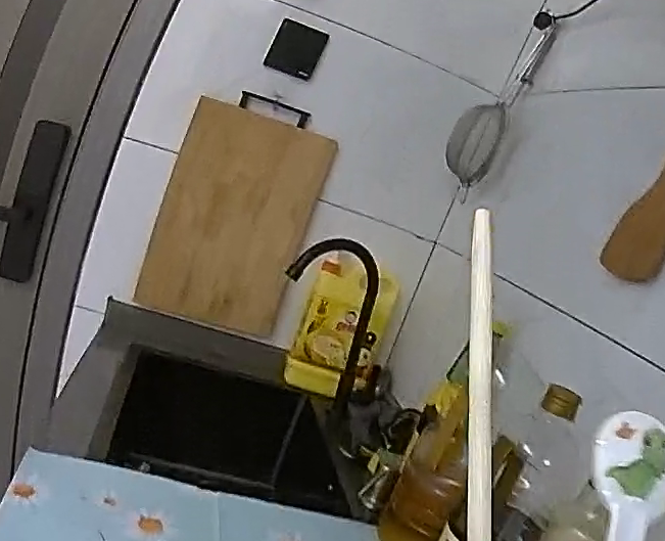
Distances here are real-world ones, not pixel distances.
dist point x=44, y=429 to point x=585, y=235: 67.6 centimetres
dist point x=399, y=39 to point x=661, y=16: 47.8 centimetres
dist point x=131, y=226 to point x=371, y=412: 52.9 centimetres
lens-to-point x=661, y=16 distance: 71.0 centimetres
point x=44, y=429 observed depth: 67.3 centimetres
